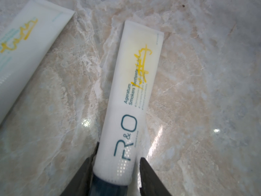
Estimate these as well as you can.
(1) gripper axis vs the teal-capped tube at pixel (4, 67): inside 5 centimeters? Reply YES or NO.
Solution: NO.
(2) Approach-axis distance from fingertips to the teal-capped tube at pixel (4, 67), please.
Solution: Something like 2.2 centimeters.
